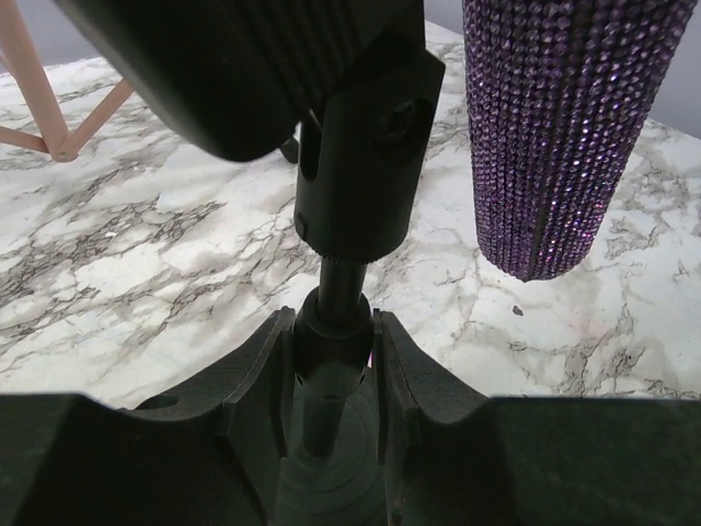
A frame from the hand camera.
Query: Judge whether point column 307, row 318 lies more than 7 centimetres away from the camera.
(A) Yes
(B) No
Result: A
Query: Would point column 260, row 469 be farther from the viewpoint than point column 457, row 213?
(A) No
(B) Yes
Result: A
Query: Estimate the distance from the camera to point column 111, row 419.
(A) 9 centimetres
(B) 6 centimetres
(C) 14 centimetres
(D) 4 centimetres
Result: D
